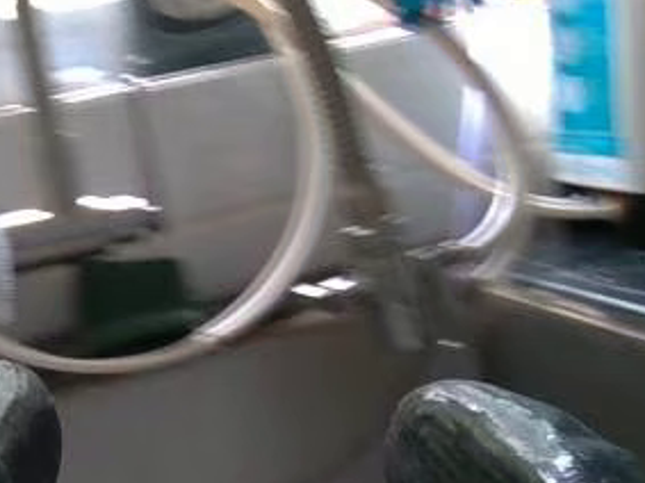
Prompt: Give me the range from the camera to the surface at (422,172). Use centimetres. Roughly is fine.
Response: Estimated at 51 cm.

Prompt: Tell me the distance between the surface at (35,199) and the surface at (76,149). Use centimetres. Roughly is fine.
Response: Roughly 4 cm in a straight line.

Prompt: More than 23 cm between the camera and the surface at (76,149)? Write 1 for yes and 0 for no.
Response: 1

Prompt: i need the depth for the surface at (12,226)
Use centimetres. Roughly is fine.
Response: It's 44 cm away.

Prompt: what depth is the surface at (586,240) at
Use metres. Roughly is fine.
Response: Close to 0.52 m.

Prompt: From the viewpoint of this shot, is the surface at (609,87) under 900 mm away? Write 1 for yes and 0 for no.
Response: 1

